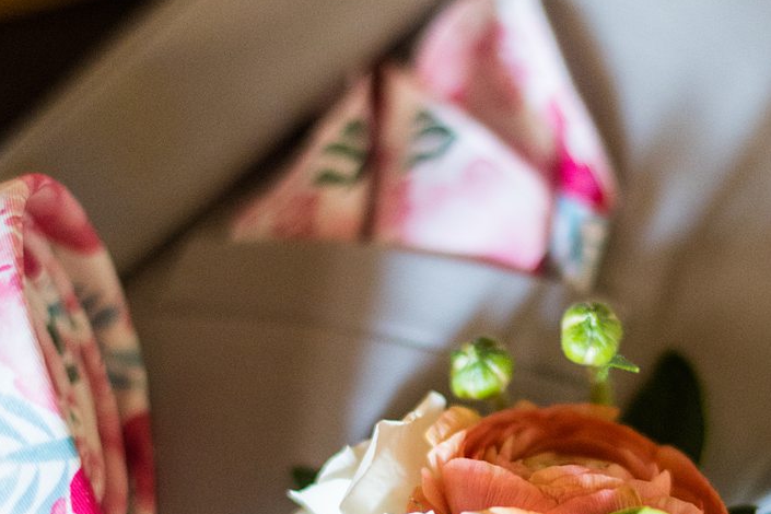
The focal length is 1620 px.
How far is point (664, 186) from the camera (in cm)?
39.5
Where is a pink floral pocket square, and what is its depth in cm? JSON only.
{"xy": [458, 150], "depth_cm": 38.3}
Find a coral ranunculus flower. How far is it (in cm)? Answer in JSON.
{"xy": [571, 478], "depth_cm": 26.7}
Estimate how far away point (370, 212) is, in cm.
39.2
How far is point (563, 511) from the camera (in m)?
0.263
